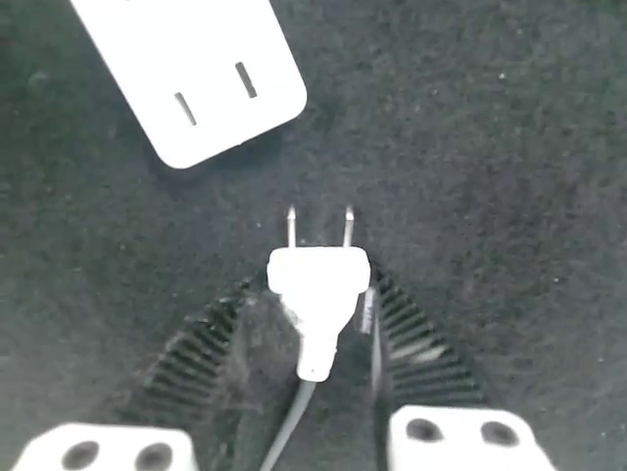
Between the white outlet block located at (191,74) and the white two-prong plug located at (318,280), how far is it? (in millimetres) 55 mm.
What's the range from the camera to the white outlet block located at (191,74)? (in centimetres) 7.6 cm.
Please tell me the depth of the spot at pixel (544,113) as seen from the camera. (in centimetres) 10.0 cm.
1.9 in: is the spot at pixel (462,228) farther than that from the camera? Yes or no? Yes.
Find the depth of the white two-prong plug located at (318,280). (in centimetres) 10.8 cm.
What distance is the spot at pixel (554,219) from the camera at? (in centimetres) 11.1 cm.
